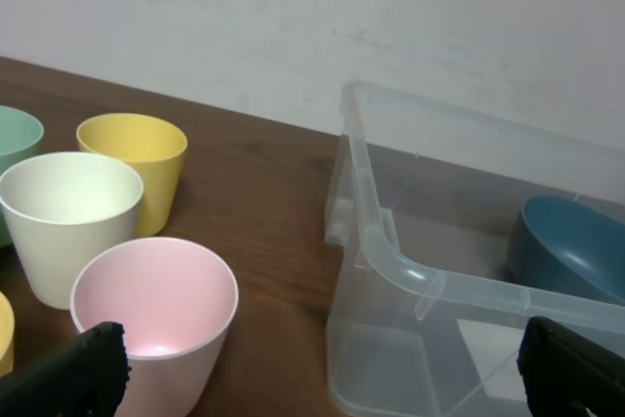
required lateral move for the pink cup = Left
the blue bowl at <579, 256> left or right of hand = Right
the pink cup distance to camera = 24 centimetres
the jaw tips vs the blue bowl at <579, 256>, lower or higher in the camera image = Lower
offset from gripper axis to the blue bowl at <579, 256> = Right by 28 centimetres and down by 18 centimetres
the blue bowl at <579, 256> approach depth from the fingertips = 29 centimetres
